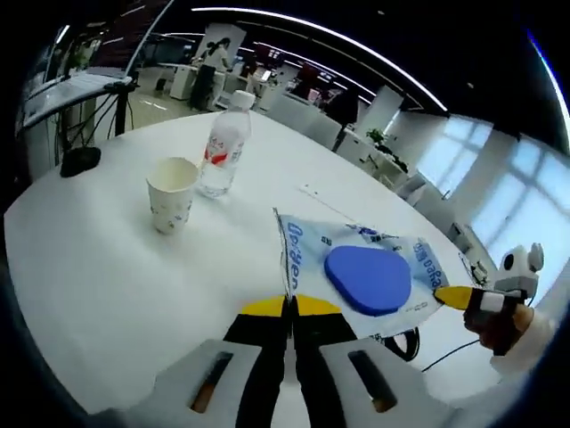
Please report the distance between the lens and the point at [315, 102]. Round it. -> 290 cm.
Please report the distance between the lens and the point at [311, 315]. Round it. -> 8 cm.
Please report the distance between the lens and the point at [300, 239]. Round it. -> 17 cm.
